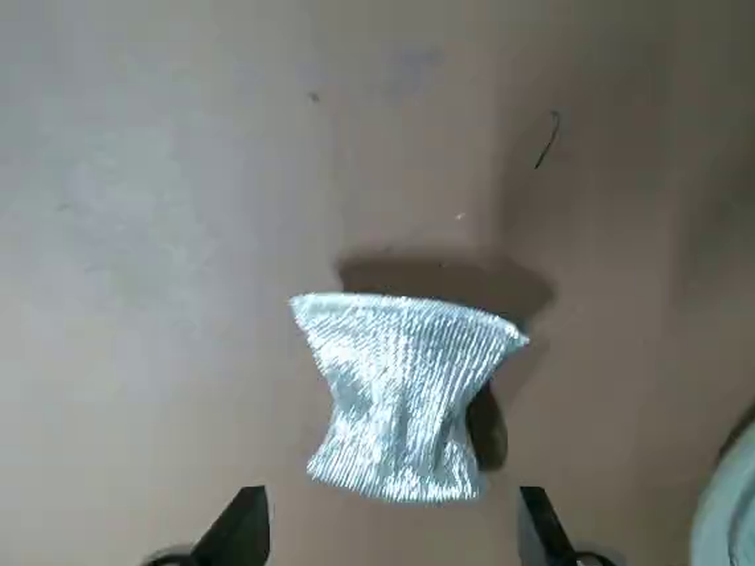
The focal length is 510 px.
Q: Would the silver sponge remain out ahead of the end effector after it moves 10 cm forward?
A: No
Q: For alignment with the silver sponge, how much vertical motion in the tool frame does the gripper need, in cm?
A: Jog 3.0 cm up.
